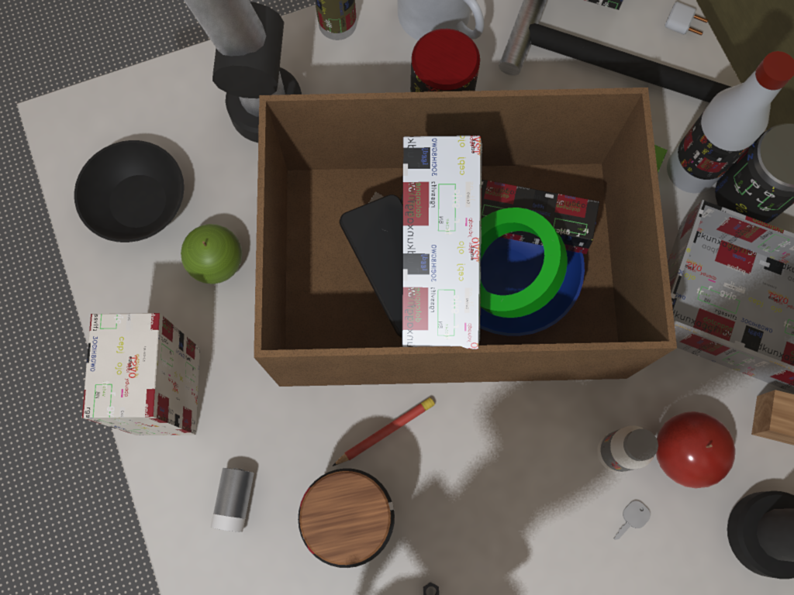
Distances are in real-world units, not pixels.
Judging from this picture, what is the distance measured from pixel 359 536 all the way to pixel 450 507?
164mm

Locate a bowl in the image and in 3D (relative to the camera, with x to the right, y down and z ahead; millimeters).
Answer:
[129, 191], at (-310, -122, 968)

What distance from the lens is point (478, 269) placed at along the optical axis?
2.443 ft

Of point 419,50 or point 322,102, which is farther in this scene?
point 419,50

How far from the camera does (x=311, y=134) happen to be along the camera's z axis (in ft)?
2.910

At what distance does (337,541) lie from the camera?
74.3 cm

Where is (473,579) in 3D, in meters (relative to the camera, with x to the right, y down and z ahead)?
(0.079, 0.291, 0.863)

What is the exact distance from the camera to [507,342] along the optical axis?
923mm

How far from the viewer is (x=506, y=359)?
785 mm

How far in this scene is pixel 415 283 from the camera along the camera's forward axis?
753 mm

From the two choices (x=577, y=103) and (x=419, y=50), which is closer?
(x=577, y=103)

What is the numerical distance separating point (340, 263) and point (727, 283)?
1.434ft

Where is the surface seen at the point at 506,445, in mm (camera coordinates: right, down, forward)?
(118, 159, 898)

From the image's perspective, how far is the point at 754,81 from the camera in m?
0.778

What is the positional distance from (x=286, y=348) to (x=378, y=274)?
15.3 centimetres

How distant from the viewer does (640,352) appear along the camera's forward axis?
0.770 m

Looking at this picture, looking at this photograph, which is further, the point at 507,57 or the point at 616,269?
the point at 507,57

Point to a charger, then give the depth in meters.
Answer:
[683,18], 1.014 meters

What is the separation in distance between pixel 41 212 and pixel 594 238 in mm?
1390
